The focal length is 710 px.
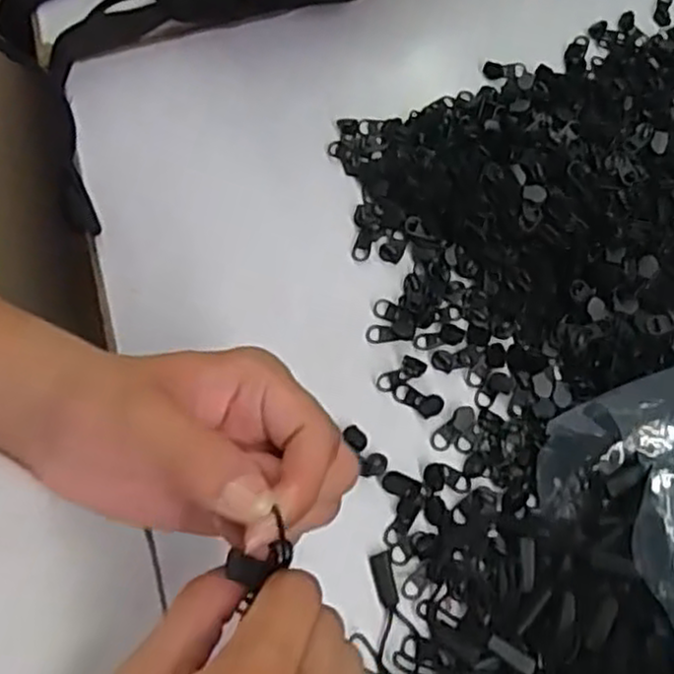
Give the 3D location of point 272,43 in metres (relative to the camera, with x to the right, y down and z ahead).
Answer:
(-0.043, -0.195, 0.458)

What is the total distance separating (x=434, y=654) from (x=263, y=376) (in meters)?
0.17

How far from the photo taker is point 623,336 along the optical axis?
1.200 feet

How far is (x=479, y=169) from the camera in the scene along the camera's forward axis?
0.39m

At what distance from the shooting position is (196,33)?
45.4 centimetres

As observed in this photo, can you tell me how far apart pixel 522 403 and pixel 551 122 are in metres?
0.16

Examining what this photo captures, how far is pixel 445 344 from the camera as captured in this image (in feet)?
1.30

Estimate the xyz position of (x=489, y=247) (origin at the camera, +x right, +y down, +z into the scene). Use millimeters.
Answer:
(87, -51, 392)

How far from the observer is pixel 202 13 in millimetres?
445

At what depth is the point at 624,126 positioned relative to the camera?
374mm

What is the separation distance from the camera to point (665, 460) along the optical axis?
0.935 feet

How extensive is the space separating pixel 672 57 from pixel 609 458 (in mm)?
256

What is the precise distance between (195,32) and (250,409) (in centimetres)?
28.7

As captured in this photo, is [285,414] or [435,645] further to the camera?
[435,645]

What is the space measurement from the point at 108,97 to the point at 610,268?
0.33 metres

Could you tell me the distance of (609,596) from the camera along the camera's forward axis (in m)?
0.33

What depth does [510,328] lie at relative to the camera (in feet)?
1.28

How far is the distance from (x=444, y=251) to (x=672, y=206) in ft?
0.43

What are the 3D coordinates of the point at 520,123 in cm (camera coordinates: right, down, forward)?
(10.9, -12.7, 39.6)
